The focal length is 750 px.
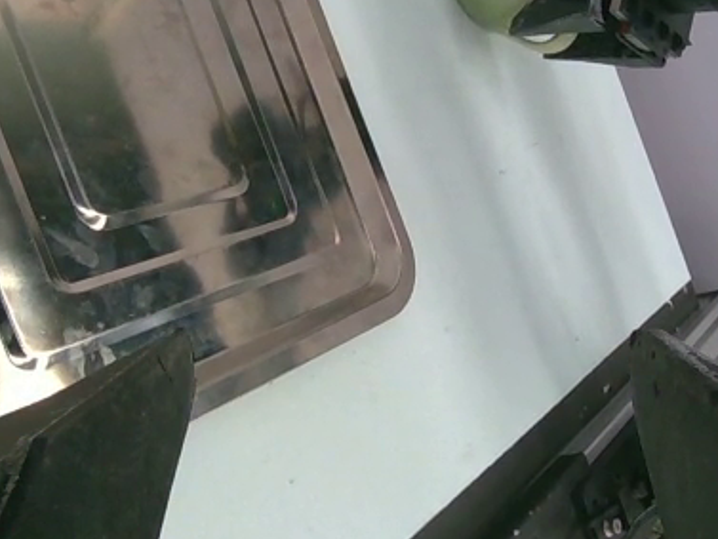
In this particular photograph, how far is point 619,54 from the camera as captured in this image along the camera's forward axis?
48.2 centimetres

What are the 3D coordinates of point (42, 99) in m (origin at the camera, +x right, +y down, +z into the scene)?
(-0.127, -0.068, 0.307)

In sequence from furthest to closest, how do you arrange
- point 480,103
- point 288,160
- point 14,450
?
point 480,103 > point 288,160 > point 14,450

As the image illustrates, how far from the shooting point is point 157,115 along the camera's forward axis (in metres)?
0.343

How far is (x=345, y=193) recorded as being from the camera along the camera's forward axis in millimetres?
414

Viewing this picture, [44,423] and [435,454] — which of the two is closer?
[44,423]

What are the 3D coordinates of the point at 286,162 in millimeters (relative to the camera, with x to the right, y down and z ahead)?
(-37, -55, 389)

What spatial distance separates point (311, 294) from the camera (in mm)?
378

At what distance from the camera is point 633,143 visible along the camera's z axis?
2.341ft

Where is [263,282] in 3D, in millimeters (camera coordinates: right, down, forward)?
(-45, 6, 360)

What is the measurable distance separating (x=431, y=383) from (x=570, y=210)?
0.237 meters

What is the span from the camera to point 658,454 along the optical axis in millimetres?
129

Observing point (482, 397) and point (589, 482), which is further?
point (589, 482)

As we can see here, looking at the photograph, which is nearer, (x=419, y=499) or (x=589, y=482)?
(x=419, y=499)

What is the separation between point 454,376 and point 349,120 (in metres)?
0.161

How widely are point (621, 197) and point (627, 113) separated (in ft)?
0.357

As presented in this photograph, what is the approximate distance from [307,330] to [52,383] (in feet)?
0.405

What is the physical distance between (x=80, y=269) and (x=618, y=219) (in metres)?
0.488

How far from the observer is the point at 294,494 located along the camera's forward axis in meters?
0.343

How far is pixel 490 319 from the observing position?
1.572ft

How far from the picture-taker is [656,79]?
0.767m

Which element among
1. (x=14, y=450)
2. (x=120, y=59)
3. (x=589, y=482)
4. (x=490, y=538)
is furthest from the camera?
(x=589, y=482)

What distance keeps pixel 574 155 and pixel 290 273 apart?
34.0 centimetres
